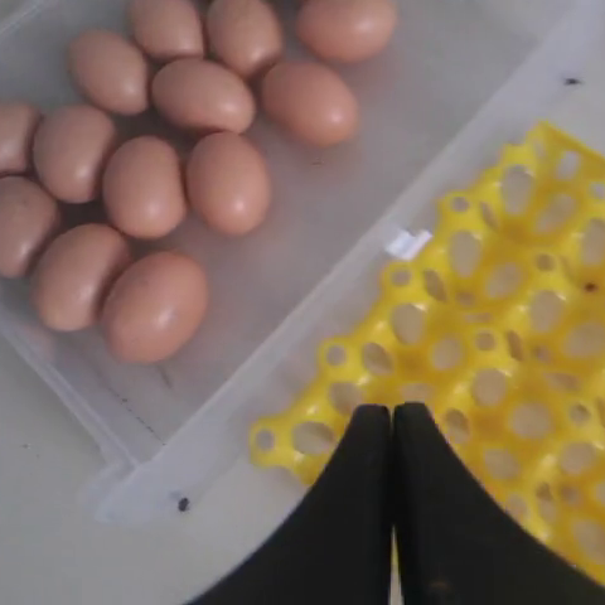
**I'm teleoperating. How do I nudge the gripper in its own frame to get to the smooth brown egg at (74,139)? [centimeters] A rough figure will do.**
The smooth brown egg at (74,139) is 16cm to the left, 3cm up and 23cm forward.

